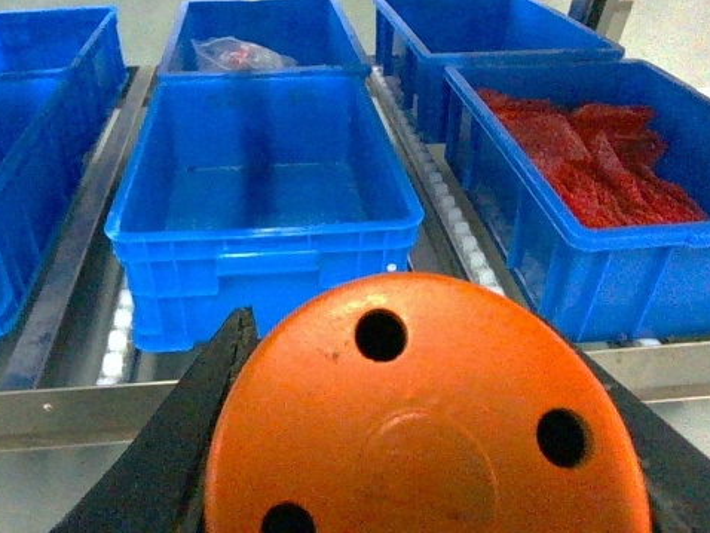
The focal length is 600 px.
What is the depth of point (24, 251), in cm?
74.2
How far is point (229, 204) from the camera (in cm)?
93.2
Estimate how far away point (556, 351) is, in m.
0.067
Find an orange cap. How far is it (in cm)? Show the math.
Pixel: (422, 416)
Endpoints: (223, 402), (612, 402)
Span in pixels = 612 - 223 = 389 px
Actual span: about 4.4 cm
Distance from the camera = focal length * actual span / span in pixels = 600 * 4.4 / 389 = 6.8 cm
